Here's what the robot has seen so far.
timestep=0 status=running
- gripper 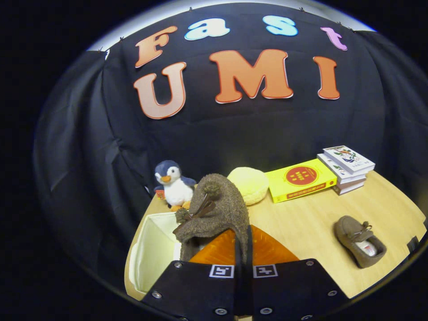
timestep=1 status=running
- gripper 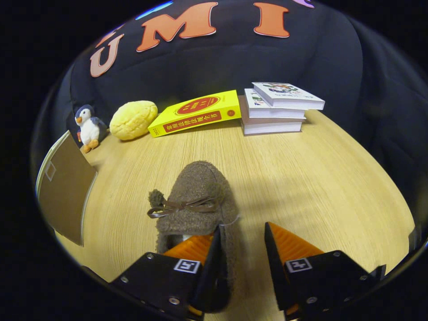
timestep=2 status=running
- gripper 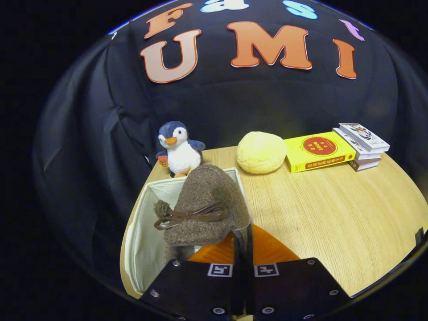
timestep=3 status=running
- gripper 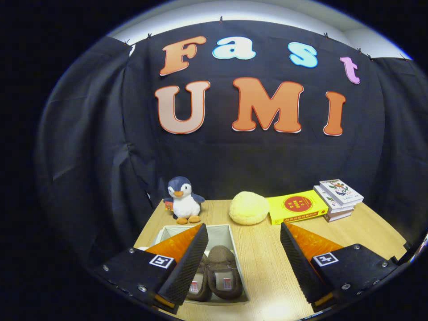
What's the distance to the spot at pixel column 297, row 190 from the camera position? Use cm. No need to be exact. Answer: Somewhere near 76 cm.
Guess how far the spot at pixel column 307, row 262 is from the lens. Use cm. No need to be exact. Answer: 6 cm from the camera.
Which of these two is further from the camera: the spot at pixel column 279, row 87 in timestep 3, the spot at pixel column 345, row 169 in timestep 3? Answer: My answer is the spot at pixel column 345, row 169 in timestep 3.
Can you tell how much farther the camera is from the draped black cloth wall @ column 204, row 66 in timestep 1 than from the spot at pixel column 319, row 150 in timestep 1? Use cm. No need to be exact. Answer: 23 cm more distance.
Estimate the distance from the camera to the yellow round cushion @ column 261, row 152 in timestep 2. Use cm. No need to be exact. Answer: Close to 40 cm.
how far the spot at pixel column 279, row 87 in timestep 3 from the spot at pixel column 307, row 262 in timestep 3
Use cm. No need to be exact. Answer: I get 77 cm.
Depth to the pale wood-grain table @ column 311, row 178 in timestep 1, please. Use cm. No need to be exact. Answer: Looks like 21 cm.
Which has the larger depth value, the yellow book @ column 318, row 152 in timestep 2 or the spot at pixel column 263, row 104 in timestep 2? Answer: The spot at pixel column 263, row 104 in timestep 2, I'd say.
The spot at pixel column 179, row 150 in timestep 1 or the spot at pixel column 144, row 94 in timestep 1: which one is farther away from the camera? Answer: The spot at pixel column 144, row 94 in timestep 1, I'd say.
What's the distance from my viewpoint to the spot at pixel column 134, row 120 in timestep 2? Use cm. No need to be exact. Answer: 73 cm, roughly.
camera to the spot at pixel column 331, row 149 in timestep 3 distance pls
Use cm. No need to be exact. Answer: Looks like 66 cm.
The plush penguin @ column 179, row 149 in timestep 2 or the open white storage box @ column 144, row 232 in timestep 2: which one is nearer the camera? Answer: The open white storage box is nearer.
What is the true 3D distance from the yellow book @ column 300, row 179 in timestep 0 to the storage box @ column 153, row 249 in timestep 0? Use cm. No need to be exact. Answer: That's roughly 56 cm.
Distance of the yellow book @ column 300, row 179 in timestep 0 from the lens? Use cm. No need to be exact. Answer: Roughly 48 cm from the viewpoint.
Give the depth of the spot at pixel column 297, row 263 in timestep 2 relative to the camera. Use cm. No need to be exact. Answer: Estimated at 5 cm.
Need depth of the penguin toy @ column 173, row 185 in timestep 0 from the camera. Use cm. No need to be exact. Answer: 54 cm or so.
